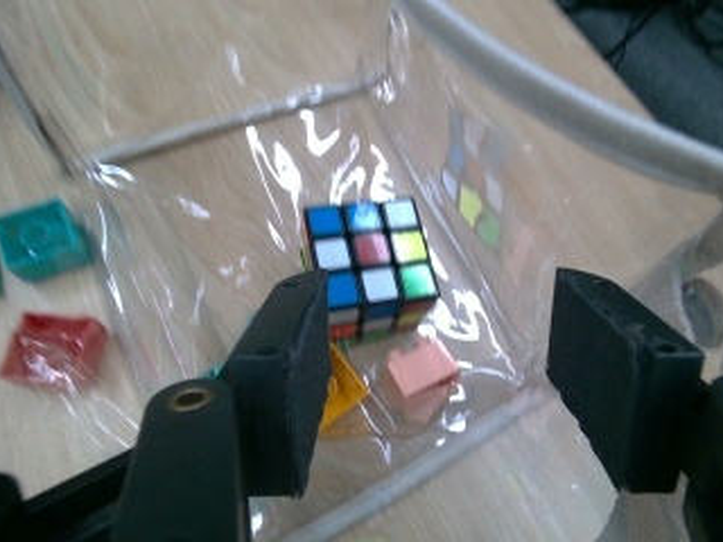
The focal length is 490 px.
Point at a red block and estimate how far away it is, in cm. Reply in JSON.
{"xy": [55, 351], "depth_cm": 23.4}
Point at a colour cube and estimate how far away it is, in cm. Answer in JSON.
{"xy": [364, 233], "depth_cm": 23.6}
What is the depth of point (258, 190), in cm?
30.0
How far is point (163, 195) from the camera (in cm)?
28.8
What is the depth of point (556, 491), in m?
0.26
